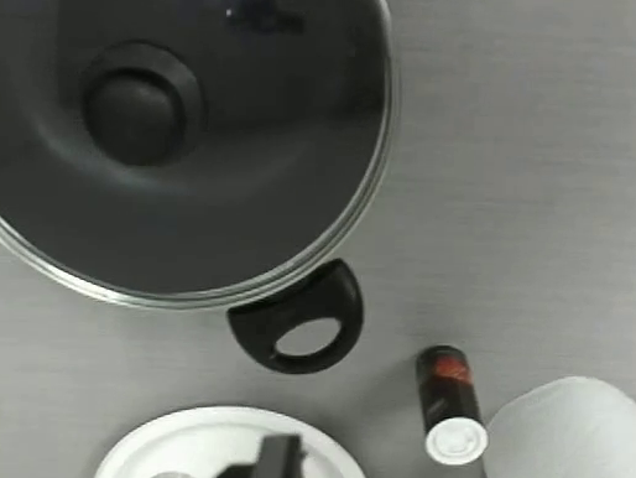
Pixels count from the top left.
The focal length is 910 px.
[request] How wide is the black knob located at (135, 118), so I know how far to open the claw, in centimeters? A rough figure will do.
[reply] 5
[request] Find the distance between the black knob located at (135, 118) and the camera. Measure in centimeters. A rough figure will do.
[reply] 41
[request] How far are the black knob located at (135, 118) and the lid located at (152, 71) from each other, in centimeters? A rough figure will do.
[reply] 2
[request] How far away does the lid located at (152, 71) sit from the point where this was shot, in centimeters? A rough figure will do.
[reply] 41
